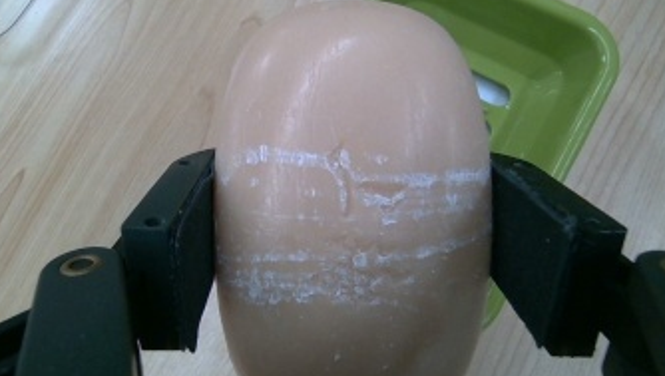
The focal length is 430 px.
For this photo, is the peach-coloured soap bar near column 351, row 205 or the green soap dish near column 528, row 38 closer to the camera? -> peach-coloured soap bar
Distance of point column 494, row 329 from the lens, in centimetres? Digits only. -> 17.3
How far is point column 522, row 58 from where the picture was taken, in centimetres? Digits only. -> 17.7
